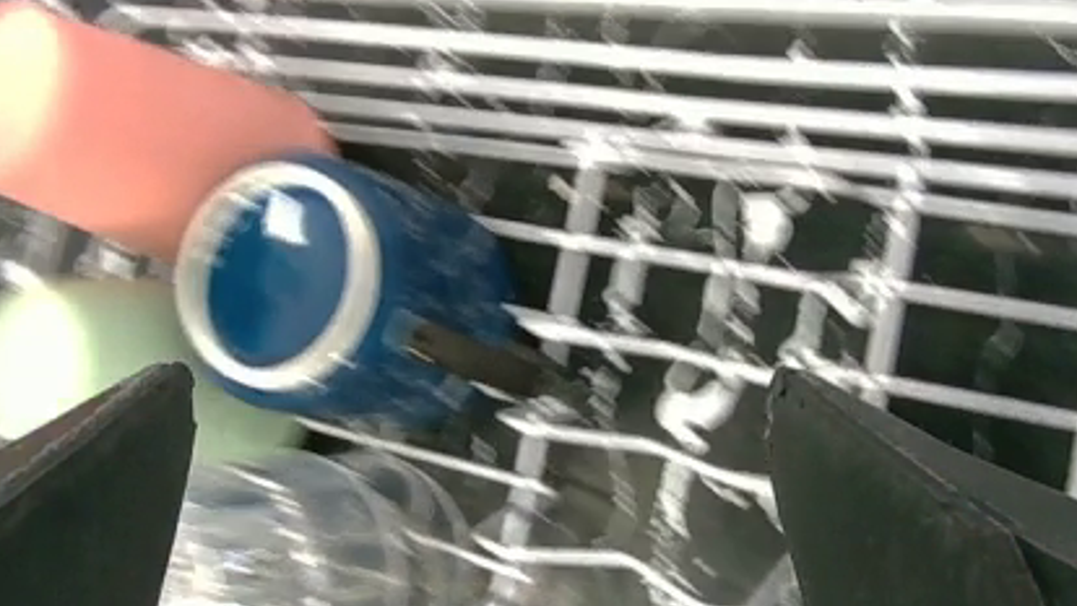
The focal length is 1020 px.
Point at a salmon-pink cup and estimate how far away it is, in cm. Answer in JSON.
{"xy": [71, 120], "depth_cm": 31.8}
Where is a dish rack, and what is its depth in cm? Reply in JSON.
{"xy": [1002, 214], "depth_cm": 34.2}
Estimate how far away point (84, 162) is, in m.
0.328
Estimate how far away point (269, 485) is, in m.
0.300
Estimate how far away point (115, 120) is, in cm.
33.0
